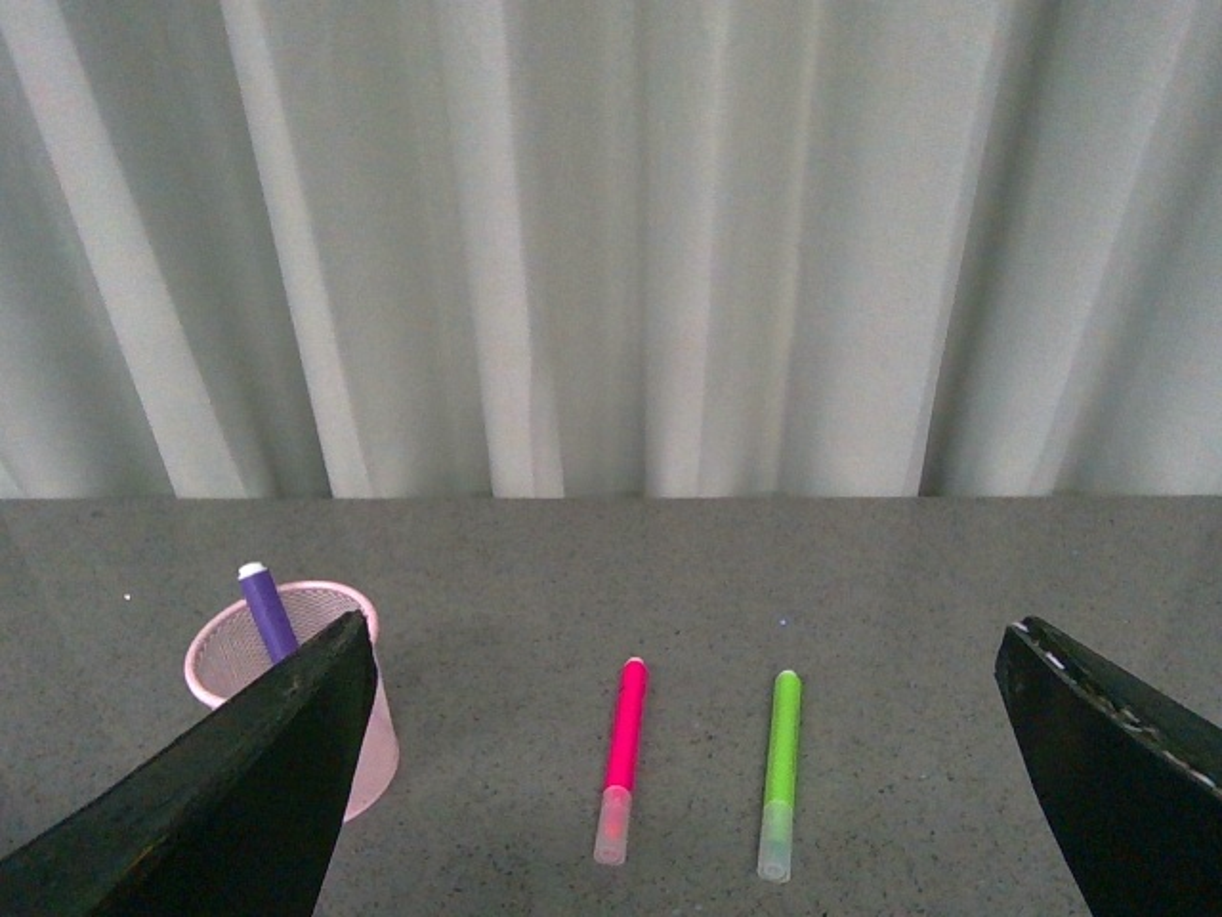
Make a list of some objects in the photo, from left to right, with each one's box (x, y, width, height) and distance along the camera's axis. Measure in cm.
- gray curtain: [0, 0, 1222, 497], 61.2 cm
- pink cup: [185, 581, 214, 240], 38.6 cm
- purple marker: [239, 562, 61, 103], 33.0 cm
- pink marker: [594, 657, 55, 208], 37.3 cm
- green marker: [758, 671, 44, 212], 37.0 cm

